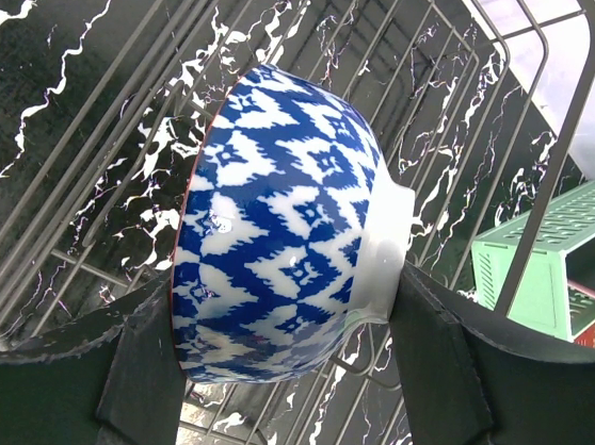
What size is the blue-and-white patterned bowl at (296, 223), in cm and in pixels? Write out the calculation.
Real size ≈ 9.1 cm
Edges: (255, 381), (329, 94)
Apparent size = √((329 − 255)² + (381 − 94)²) = 296 px
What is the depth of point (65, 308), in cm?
23.8
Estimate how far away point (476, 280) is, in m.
0.426
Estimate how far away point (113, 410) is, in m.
0.074
